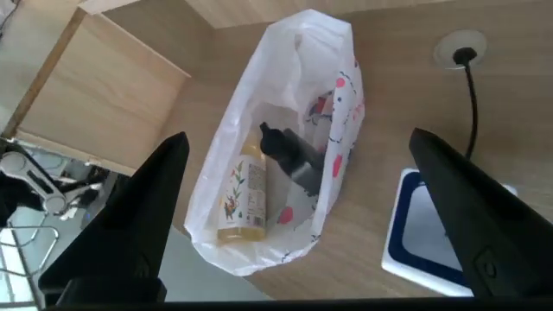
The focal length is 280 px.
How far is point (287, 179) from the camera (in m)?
0.434
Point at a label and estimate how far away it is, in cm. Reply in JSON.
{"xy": [243, 199], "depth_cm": 40.6}
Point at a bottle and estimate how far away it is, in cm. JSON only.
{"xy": [300, 160], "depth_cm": 33.0}
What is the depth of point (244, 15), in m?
0.614
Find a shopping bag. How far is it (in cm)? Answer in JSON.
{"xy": [298, 92], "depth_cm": 42.6}
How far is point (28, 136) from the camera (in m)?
0.540
